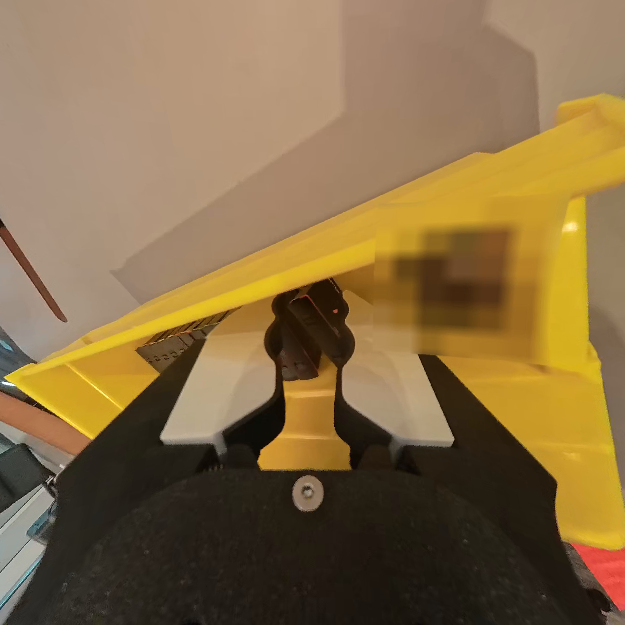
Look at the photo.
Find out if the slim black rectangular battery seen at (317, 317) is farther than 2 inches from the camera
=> yes
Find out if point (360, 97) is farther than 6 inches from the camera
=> no
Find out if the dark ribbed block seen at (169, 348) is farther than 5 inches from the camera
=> yes
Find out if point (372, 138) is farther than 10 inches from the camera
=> no
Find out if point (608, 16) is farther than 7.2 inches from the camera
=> no
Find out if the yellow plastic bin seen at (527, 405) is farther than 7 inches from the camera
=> no
